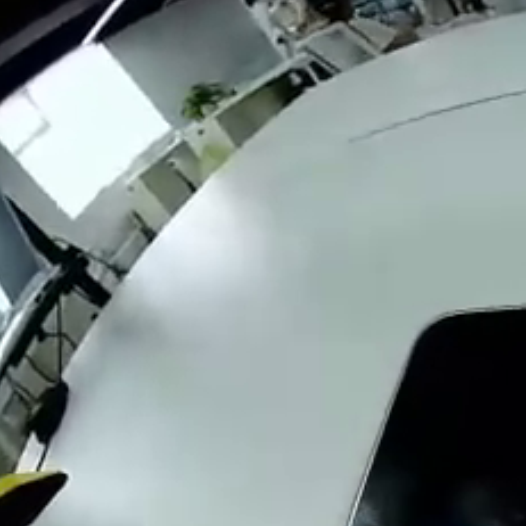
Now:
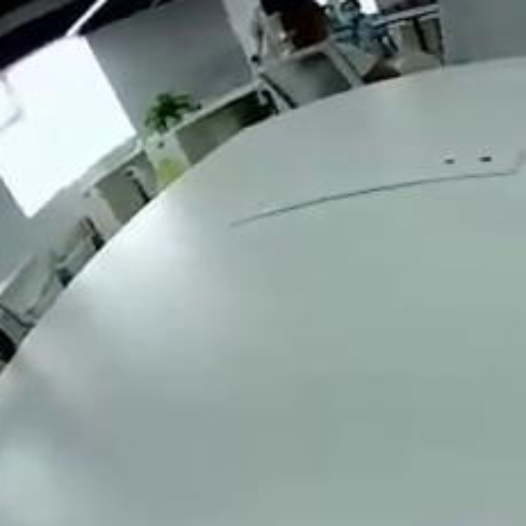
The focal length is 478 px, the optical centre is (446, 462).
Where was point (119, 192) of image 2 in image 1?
[164, 182]
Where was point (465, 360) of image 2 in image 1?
out of view
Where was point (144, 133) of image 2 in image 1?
[181, 123]
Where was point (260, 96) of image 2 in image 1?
[294, 75]
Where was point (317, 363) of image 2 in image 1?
[497, 191]
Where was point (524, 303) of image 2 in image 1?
out of view
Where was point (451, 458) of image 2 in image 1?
out of view
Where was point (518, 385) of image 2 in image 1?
out of view
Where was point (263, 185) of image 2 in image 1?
[363, 112]
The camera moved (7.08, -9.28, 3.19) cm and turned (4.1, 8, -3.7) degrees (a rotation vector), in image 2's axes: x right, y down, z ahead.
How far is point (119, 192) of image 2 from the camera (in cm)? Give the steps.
Same point in image 1: (164, 182)
Lens distortion: too large to triangulate
Estimated depth ≈ 330.9 cm
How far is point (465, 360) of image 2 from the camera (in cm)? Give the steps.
Same point in image 1: out of view, so can't triangulate
Estimated depth ≈ 21.0 cm
